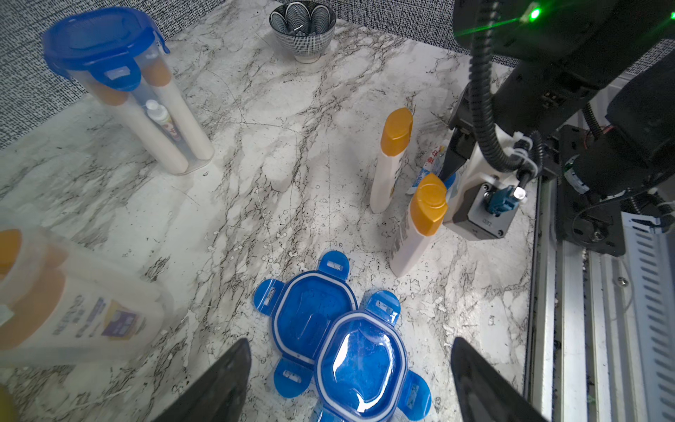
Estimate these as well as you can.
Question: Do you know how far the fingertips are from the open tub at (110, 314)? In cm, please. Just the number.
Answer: 19.0

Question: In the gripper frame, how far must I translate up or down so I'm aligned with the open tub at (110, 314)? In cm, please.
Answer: down: 5.1

